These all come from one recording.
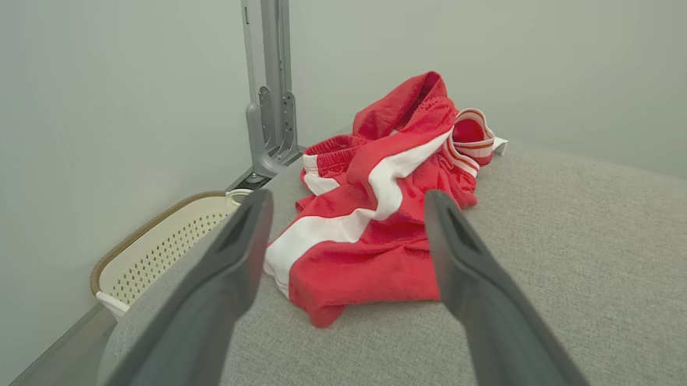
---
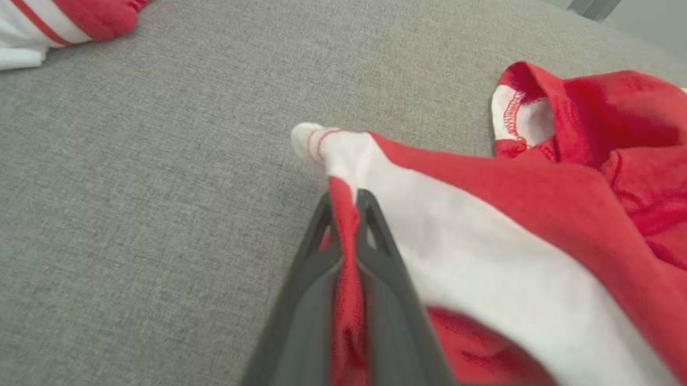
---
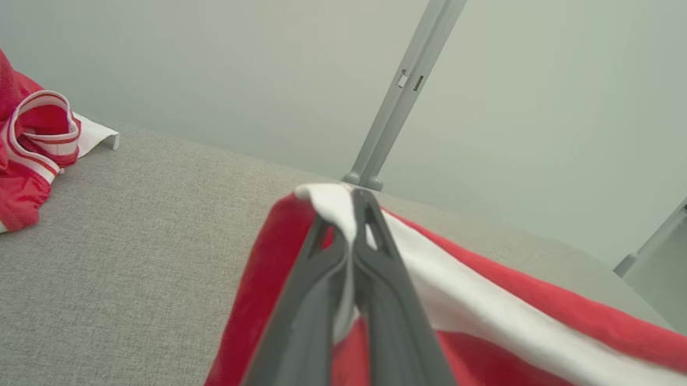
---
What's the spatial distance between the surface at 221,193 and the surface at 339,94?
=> 428 millimetres
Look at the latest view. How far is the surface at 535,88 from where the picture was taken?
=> 813 millimetres
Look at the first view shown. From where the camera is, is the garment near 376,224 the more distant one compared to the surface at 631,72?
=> Nope
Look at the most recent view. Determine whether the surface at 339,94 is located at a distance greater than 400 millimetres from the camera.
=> Yep
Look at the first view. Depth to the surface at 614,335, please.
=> 255 millimetres
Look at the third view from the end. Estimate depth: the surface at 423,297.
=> 270 millimetres
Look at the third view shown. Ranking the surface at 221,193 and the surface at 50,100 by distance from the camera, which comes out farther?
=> The surface at 221,193
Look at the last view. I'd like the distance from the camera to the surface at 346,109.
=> 764 millimetres
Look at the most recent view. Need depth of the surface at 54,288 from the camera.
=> 233 millimetres
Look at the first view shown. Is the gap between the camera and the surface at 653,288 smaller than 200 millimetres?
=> Nope
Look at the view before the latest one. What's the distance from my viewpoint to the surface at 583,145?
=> 170 millimetres
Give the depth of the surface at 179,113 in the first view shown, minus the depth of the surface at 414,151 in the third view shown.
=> -193 millimetres
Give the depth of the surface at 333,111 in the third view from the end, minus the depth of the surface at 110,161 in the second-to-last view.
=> 782 millimetres
